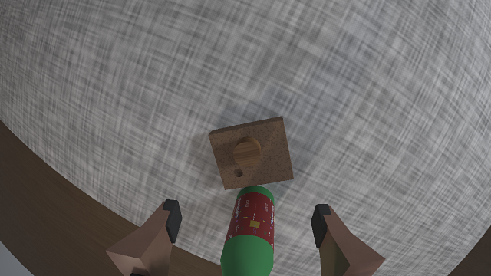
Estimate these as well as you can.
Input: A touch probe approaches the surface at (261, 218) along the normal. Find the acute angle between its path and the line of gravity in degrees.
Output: 90°.
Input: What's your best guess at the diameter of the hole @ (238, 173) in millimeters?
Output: 10 mm.
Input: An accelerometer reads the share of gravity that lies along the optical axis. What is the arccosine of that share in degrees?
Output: 19°.
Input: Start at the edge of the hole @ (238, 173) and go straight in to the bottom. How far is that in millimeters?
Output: 3 mm.
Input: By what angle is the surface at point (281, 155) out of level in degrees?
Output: 0°.
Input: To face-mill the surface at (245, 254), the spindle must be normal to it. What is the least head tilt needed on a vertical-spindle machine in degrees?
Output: 72°.
